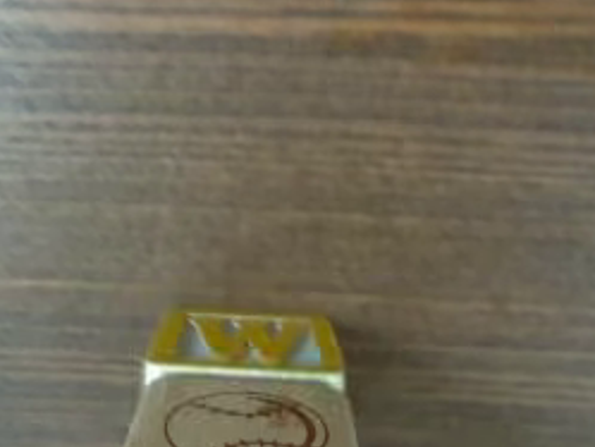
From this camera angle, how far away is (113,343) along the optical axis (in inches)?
5.67

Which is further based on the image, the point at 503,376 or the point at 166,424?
the point at 503,376

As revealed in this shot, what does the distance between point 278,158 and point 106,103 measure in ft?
0.105

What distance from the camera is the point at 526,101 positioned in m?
0.138

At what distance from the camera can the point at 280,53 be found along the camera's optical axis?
136mm

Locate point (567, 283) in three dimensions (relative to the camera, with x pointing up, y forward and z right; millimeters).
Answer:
(-11, 144, 49)

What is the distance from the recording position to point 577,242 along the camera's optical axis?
0.469ft

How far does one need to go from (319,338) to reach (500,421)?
43 mm

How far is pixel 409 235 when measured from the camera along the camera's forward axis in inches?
5.58

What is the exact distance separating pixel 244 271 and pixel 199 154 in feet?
0.075

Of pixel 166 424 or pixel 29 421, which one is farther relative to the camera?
pixel 29 421

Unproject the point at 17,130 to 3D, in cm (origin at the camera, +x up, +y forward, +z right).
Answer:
(1.7, 13.6, -5.0)

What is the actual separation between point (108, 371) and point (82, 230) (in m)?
0.028

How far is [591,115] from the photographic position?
5.46 inches

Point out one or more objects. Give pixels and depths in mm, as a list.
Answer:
- tower [242,426]: 99 mm

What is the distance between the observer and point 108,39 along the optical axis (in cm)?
13.4

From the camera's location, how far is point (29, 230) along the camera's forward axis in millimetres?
140
